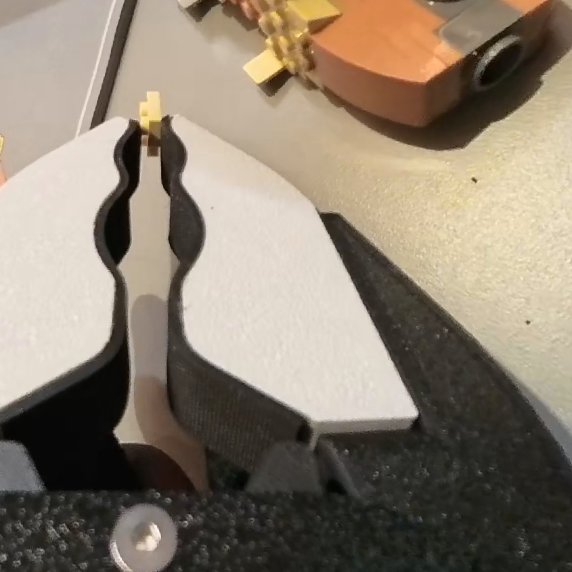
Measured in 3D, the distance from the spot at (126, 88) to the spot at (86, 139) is 7.3cm.
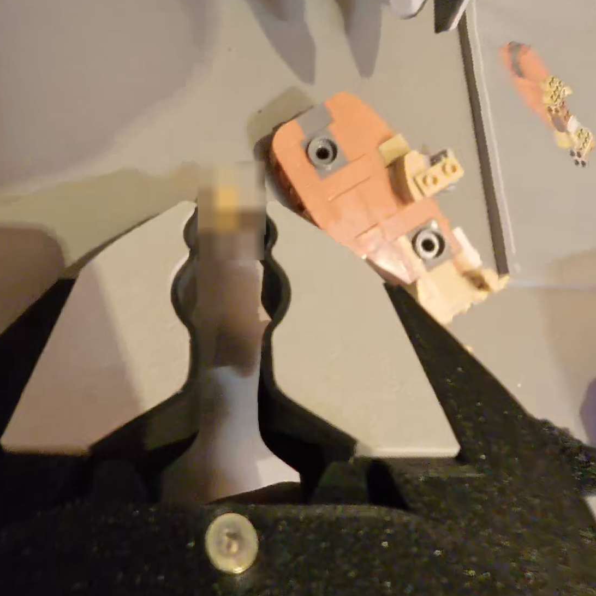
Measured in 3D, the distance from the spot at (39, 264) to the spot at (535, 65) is 26.2cm.
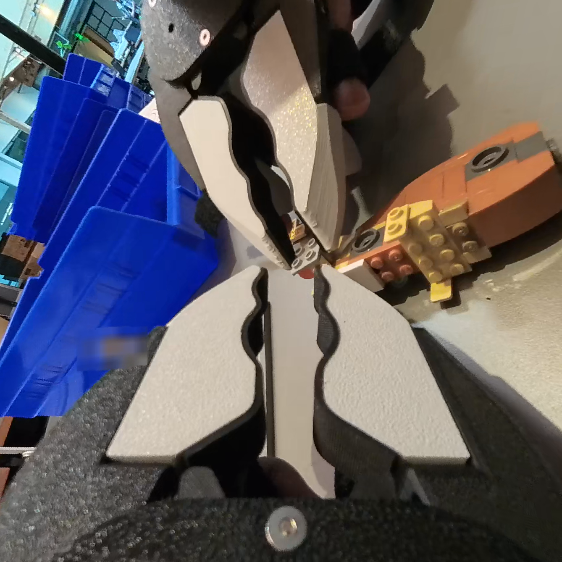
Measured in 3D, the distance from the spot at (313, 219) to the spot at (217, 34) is 8.8cm.
